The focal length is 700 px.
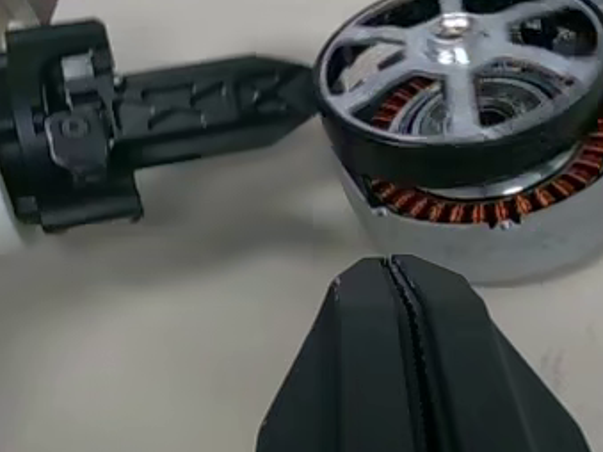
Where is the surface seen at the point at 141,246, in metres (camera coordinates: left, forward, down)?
(0.059, 0.260, 0.008)

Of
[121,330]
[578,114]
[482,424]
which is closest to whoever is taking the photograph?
[482,424]

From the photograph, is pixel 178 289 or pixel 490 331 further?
pixel 178 289

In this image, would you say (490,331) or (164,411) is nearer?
(490,331)

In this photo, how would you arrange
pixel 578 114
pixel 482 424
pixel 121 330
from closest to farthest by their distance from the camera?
pixel 482 424 → pixel 578 114 → pixel 121 330

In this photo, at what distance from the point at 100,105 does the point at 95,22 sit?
2.9cm

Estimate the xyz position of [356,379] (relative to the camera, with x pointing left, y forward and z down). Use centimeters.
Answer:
(-0.5, 6.7, 1.5)

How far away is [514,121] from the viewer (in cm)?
17.6

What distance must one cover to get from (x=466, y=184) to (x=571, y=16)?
0.210ft

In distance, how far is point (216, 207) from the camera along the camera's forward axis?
0.261 metres

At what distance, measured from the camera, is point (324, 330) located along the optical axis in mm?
78

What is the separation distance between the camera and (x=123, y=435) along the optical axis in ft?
0.683

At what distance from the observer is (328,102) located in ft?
0.650

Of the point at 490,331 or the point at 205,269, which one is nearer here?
the point at 490,331

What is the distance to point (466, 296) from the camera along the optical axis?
80mm

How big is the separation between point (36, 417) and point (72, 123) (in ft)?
0.325

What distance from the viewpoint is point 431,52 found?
0.202 metres

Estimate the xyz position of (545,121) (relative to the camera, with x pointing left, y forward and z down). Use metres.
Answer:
(-0.061, 0.173, -0.026)

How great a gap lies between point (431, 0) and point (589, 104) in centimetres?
6.5

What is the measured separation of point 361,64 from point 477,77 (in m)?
0.037

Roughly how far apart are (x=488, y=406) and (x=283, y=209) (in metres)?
0.186

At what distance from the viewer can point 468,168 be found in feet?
0.587

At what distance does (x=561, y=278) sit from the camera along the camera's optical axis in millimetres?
193
